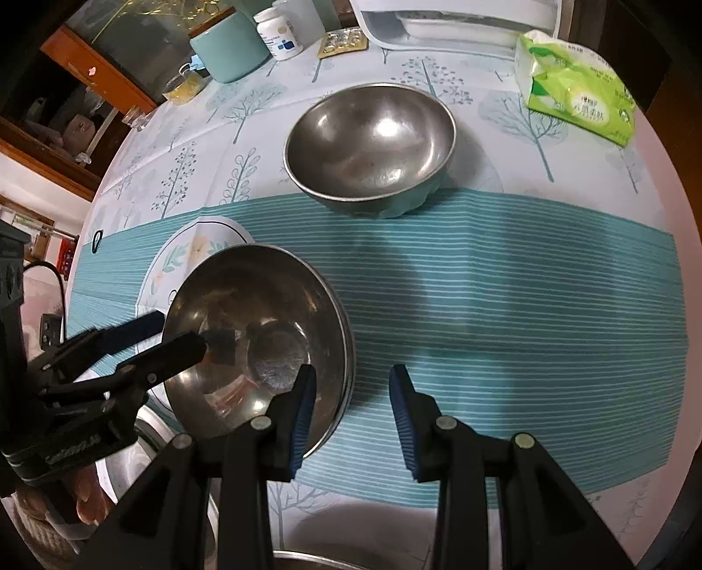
what depth is the point at (564, 217) at
148 mm.
Is the point at (191, 158) more distant from the camera than 100 mm? Answer yes or no.
yes
Distance of the point at (345, 83) from the lens?
The camera is 229 mm from the point at (345, 83).
Estimate the camera's range to the point at (134, 201).
Somewhere near 303 mm.
